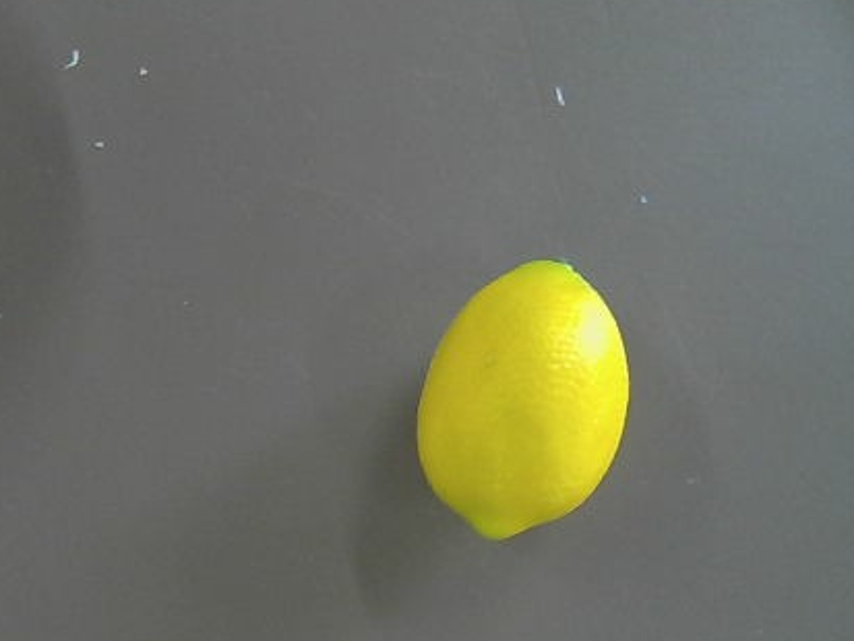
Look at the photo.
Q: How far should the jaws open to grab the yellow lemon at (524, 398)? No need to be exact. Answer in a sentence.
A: I'd say 8 cm.
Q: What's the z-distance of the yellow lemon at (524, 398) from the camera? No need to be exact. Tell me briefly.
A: Approximately 29 cm.
